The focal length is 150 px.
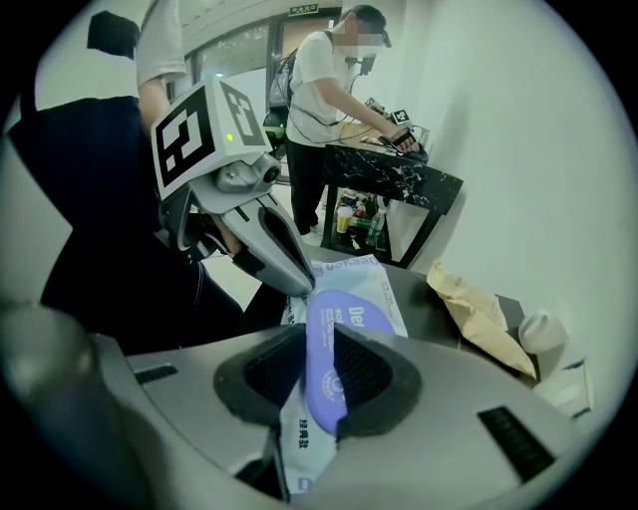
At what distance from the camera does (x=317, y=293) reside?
0.14 m

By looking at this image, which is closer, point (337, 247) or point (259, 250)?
point (259, 250)

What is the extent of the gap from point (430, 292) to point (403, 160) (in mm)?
436

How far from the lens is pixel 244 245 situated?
0.10 metres

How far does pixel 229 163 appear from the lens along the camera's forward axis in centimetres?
8.9

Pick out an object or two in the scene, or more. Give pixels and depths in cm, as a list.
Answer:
- lid [321,344]: 11.5 cm

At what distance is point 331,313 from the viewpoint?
12.8 centimetres

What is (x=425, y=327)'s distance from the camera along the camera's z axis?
136 mm

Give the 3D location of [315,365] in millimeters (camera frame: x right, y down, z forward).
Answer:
(-3, 94, 107)

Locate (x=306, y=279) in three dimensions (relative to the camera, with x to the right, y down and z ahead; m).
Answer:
(-0.012, 0.026, 0.139)

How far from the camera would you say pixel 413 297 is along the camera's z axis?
0.16 metres

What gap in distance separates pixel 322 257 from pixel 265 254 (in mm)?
101

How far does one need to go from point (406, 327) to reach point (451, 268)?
0.46 meters

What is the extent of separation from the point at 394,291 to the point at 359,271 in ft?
0.20

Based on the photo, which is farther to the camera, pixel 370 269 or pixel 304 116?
pixel 304 116

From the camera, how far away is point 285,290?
13.4cm

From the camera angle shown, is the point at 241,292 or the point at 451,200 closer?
the point at 451,200

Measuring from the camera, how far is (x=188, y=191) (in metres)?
0.07
